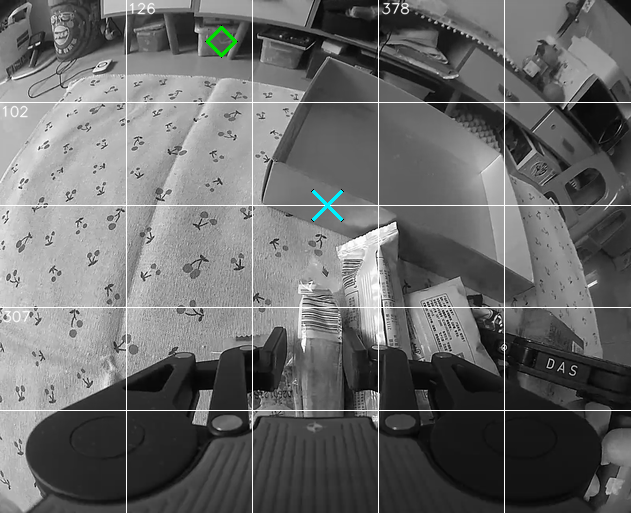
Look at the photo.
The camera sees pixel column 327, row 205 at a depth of 19.0 cm.
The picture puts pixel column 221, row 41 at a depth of 75.3 cm.
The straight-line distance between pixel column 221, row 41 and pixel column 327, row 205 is 98.6 cm.
